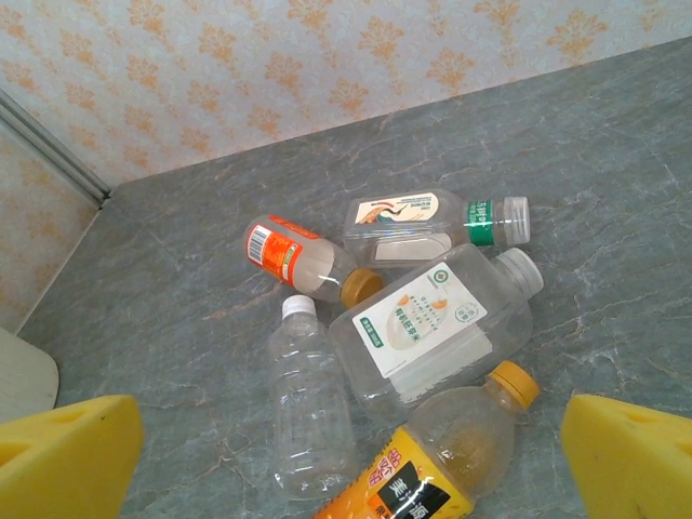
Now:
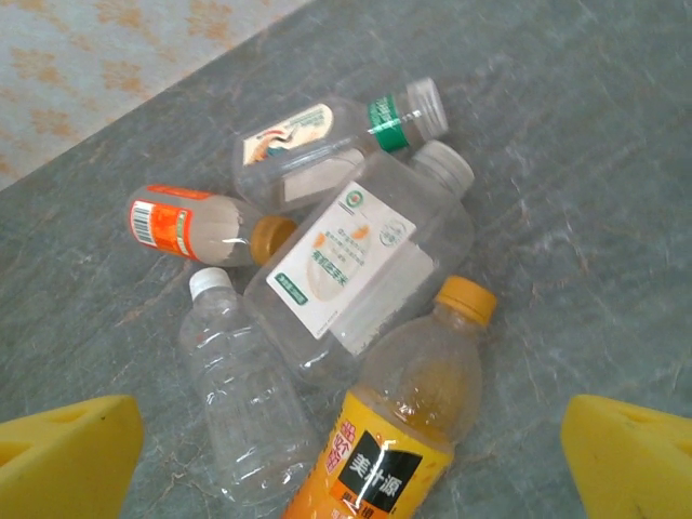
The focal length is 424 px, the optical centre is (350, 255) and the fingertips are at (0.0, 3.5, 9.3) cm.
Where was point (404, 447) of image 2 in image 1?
[438, 483]
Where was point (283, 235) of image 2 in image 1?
[372, 287]
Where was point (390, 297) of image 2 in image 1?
[451, 363]
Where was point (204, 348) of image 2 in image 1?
[288, 358]
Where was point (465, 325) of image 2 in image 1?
[509, 404]
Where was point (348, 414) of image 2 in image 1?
[397, 444]
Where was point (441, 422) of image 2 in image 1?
[472, 475]
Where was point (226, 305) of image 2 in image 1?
[311, 329]
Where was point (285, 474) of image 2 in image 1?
[322, 483]
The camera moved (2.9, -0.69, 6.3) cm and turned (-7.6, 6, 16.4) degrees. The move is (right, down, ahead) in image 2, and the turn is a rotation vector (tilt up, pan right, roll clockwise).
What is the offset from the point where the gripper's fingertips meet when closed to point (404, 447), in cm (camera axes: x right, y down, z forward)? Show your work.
Same point in image 1: (438, 483)
Lens distortion: small
Corrected for the turn = (438, 483) rotated by (7.6, -6, -16.4) degrees = (438, 387)
Disparity in y = 387 − 447 = -60 px
Pixels from centre = 387 − 255 = 132 px
Depth = (focal length × move down − pixels from centre × move ahead) / disparity = (424 × (-0.69) − 132 × 6.3) / (-60) = (-292.56 − 831.6) / (-60) = -1124.16 / (-60) = 18.7 cm
Right of the camera = (x − centre x) × depth / focal length = (404 − 350) × 18.7 / 424 = 2.4 cm
Down from the camera = (y − centre y) × depth / focal length = (447 − 255) × 18.7 / 424 = 8.5 cm
From the fingertips = (right, down, depth) − fingertips = (2.4, 8.5, 18.7) − (0.0, 3.5, 9.3) = (2.4, 5.0, 9.4) cm
Between the fingers? no
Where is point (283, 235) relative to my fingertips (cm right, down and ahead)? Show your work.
Same point in image 1: (372, 287)
Lens distortion: small
Corrected for the turn = (372, 287) rotated by (7.6, -6, -16.4) degrees = (328, 230)
Disparity in x = 328 − 283 = 45 px
Pixels from centre = 328 − 350 = -22 px
Depth = (focal length × move right − pixels from centre × move ahead) / disparity = (424 × 2.9 − (-22) × 6.3) / 45 = (1229.6 − (-138.6)) / 45 = 1368.2 / 45 = 30.4 cm
Right of the camera = (x − centre x) × depth / focal length = (283 − 350) × 30.4 / 424 = -4.8 cm
Down from the camera = (y − centre y) × depth / focal length = (235 − 255) × 30.4 / 424 = -1.4 cm
From the fingertips = (right, down, depth) − fingertips = (-4.8, -1.4, 30.4) − (0.0, 3.5, 9.3) = (-4.8, -4.9, 21.1) cm
Between the fingers? no
